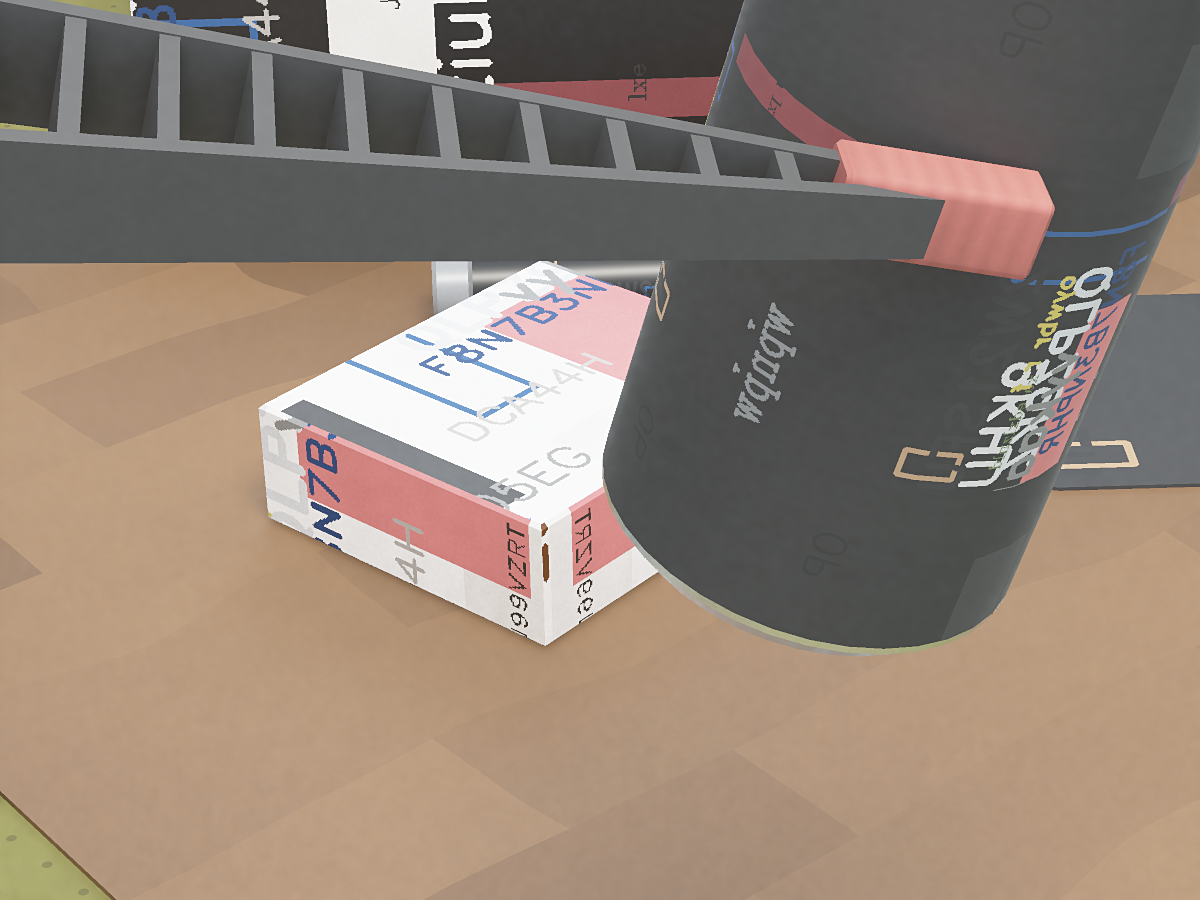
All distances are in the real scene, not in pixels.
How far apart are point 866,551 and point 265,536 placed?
26.4 cm

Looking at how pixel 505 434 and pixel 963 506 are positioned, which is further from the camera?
pixel 505 434

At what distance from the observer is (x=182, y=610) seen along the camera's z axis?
21.25 inches

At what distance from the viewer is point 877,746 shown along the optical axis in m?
0.497

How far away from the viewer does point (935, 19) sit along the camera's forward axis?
0.281 m

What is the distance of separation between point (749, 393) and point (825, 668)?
213 mm

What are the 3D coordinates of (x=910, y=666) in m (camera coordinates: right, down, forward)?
(0.058, 0.040, 0.518)

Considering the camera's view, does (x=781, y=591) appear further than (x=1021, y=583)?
No

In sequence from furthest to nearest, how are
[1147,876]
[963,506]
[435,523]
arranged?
[435,523], [1147,876], [963,506]

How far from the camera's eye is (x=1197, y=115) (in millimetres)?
295

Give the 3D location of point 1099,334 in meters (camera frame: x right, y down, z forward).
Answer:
(0.056, -0.013, 0.310)

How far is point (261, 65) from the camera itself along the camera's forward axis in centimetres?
26.4

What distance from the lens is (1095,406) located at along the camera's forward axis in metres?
0.601

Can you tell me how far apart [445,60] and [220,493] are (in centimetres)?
16.7

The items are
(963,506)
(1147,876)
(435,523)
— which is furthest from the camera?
(435,523)

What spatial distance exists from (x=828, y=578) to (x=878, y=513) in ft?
0.035

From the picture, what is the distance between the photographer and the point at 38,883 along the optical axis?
46.9cm

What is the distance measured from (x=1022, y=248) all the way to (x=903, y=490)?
0.127ft

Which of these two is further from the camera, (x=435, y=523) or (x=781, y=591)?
(x=435, y=523)

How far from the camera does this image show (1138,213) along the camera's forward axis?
29.9 cm

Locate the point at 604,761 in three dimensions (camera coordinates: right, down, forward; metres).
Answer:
(0.001, 0.055, 0.494)

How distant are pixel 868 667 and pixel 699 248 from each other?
25.5cm

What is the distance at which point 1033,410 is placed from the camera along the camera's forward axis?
311mm
